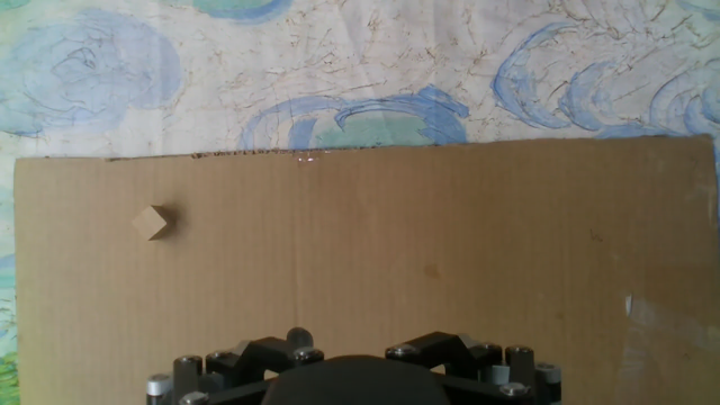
the tiny light-tan block near <151, 224>_width ... 2.3 cm
